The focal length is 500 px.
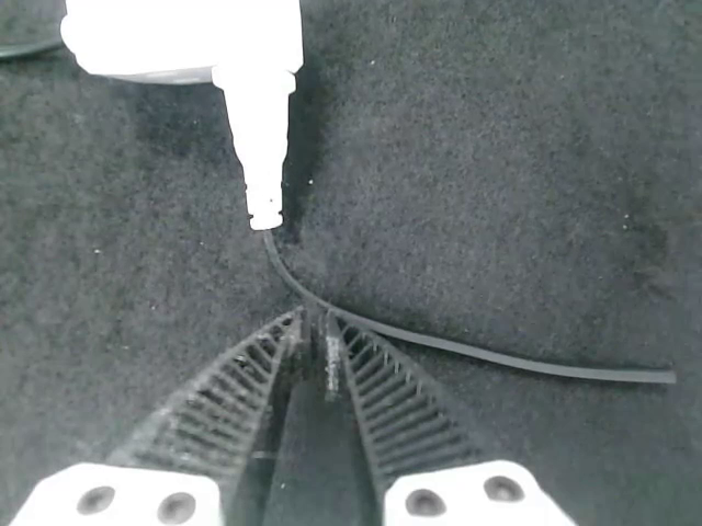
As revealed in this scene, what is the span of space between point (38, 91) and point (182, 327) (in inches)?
2.92

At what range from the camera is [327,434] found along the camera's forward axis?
5.23 inches

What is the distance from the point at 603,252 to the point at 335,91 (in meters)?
0.089

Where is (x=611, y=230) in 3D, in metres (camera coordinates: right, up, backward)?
(0.077, 0.007, -0.144)

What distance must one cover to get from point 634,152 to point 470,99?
5.1cm

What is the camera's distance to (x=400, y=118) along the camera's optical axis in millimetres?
141

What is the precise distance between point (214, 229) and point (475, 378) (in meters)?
0.083

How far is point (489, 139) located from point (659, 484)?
109mm

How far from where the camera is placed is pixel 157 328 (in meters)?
0.132

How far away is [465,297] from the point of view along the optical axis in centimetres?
13.9

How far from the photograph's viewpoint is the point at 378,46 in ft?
0.465

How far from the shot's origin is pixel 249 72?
4.31 inches

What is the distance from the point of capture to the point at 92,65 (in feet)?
0.380

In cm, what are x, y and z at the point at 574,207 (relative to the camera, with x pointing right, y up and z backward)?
(6.6, 1.4, -14.3)

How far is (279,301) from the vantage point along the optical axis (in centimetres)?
13.6

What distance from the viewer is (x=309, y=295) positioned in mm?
135

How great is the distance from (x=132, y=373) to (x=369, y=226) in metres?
0.074

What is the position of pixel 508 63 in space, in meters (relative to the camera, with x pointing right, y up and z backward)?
(0.047, 0.056, -0.145)
